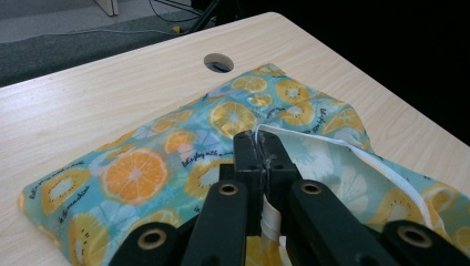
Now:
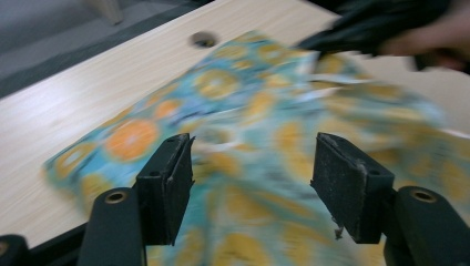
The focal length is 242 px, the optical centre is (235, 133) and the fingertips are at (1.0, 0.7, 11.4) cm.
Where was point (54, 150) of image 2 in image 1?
[36, 169]
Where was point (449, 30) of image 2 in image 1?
out of view
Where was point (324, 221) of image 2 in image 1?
out of view
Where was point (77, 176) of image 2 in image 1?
[67, 213]
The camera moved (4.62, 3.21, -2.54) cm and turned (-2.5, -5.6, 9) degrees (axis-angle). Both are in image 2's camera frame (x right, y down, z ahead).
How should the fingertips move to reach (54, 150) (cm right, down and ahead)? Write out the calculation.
Match in image 1: (36, 169)
Lens distortion: small
Without the rotation = (36, 169) rotated by (2.5, 5.6, -9) degrees = (80, 183)
Shift in y = 183 - 150 = 33 px
Pixels from centre = 183 - 133 = 50 px
Depth = (focal length × move down - pixels from centre × move ahead) / shift = (242 × 3.21 - 50 × (-2.54)) / 33 = (776.82 - (-127)) / 33 = 903.82 / 33 = 27.4 cm
Right of the camera ≈ -20.7 cm
Down from the camera ≈ 1.9 cm
From the fingertips = (right, down, depth) - fingertips = (-20.7, 1.9, 27.4) - (1.0, 0.7, 11.4) = (-21.7, 1.2, 16.0) cm
If I closed now, would that point be between the fingertips? no
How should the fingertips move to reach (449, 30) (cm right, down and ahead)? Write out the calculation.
Match in image 1: out of view, so can't triangulate
Estimated depth ≈ 19.8 cm
Right of the camera ≈ 17.7 cm
Down from the camera ≈ -8.5 cm
From the fingertips = (right, down, depth) - fingertips = (17.7, -8.5, 19.8) - (1.0, 0.7, 11.4) = (16.7, -9.2, 8.4) cm
If I closed now, would that point be between the fingertips? no
